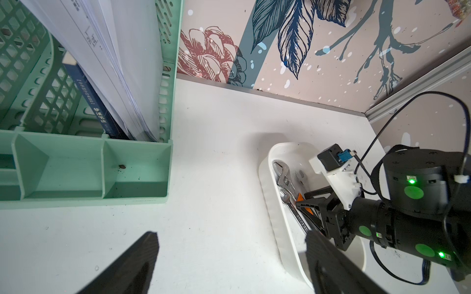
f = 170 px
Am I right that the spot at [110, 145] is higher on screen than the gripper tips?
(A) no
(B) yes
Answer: (B)
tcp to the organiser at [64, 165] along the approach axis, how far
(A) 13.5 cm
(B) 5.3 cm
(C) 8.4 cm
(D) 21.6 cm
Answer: (A)
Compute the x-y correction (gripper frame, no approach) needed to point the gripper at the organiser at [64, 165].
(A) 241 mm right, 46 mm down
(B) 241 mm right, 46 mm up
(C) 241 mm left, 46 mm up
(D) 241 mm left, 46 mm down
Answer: (D)
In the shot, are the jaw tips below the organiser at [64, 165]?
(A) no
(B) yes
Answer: (B)
